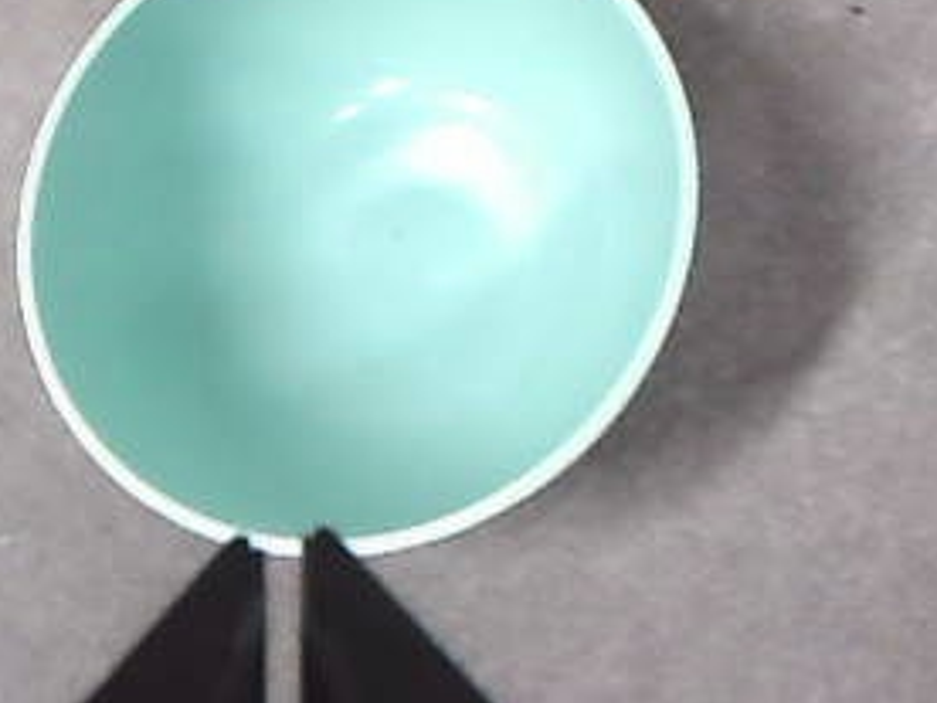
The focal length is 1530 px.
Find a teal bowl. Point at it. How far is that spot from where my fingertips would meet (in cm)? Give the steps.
Where the fingertips would meet: pixel (286, 584), depth: about 12.3 cm
Teal bowl: pixel (364, 188), depth: about 31.4 cm
Forward = object depth - fingertip depth = 31.4 - 12.3 = 19.1 cm
Right of the fingertips: about 1.8 cm
Down from the fingertips: about -3.5 cm
Straight-line distance = sqrt(forward^2 + right^2 + down^2) = sqrt(19.1^2 + 1.8^2 + (-3.5)^2) = 19.5 cm
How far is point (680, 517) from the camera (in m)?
0.281
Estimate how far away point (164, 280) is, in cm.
30.2
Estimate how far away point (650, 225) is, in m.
0.258
